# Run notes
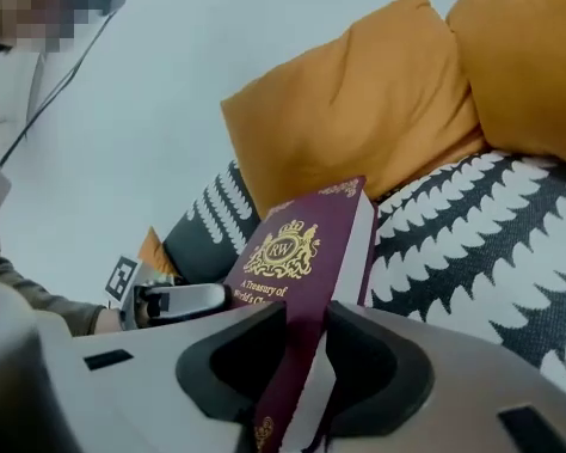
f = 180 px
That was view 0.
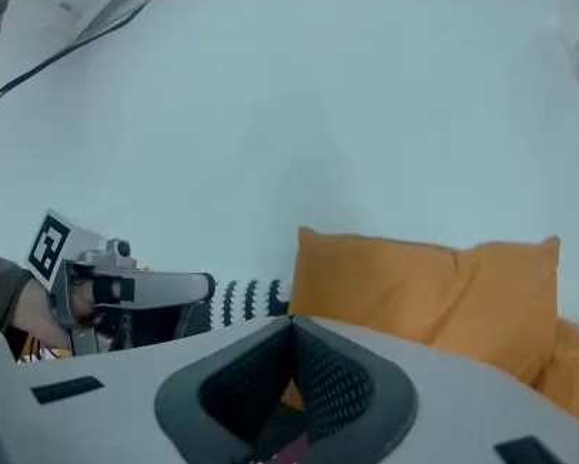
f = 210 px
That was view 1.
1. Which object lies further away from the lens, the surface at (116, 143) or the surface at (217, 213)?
Farther: the surface at (116, 143)
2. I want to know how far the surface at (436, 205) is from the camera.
Somewhere near 45.5 centimetres.
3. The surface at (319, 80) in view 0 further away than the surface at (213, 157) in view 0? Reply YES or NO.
NO
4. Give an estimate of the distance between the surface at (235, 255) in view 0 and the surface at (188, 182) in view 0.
~34.7 centimetres
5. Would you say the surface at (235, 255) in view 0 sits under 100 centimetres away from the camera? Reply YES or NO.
YES
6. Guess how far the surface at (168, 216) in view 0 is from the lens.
Close to 71.8 centimetres.
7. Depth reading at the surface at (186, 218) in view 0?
It's 58.3 centimetres away.
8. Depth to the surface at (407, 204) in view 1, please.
Approximately 47.7 centimetres.
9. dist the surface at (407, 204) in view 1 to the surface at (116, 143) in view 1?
126.2 centimetres or so.
